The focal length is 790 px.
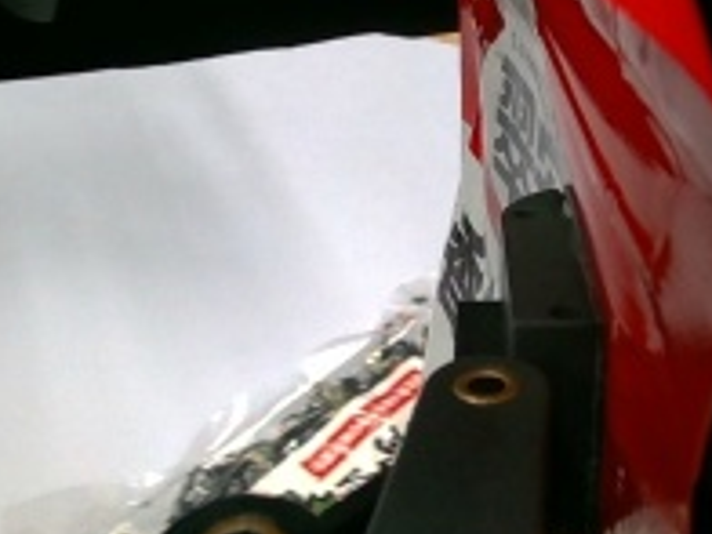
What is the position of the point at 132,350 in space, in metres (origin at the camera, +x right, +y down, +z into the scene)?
(-0.112, 0.042, 0.437)

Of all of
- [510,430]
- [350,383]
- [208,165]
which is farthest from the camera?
[208,165]

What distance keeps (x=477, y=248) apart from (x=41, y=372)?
331 millimetres

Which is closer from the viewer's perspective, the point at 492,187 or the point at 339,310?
the point at 492,187

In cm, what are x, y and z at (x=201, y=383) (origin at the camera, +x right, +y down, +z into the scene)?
(-7.5, 5.7, 42.2)

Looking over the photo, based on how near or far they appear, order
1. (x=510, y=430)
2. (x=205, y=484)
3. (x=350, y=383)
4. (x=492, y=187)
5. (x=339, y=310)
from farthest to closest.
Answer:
(x=339, y=310) > (x=350, y=383) > (x=205, y=484) > (x=492, y=187) > (x=510, y=430)

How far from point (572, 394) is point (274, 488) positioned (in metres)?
0.299

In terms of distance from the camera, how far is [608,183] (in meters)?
0.068

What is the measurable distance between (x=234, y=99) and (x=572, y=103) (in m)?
0.551

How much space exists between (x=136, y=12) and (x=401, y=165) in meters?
0.639

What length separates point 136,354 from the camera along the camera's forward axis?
1.430 ft

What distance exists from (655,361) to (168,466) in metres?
0.354

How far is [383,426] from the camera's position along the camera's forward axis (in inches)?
15.01

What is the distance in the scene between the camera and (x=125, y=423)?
40.7cm

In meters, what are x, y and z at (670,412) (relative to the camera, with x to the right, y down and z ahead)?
(0.025, 0.012, 0.060)

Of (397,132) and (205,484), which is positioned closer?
(205,484)

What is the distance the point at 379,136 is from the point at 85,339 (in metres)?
0.247

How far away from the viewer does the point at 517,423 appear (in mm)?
67

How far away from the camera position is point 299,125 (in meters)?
0.587

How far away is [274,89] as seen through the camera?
61.9 centimetres

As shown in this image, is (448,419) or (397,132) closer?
(448,419)

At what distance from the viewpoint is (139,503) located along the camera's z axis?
14.75 inches

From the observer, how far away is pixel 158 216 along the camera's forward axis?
51.1 centimetres
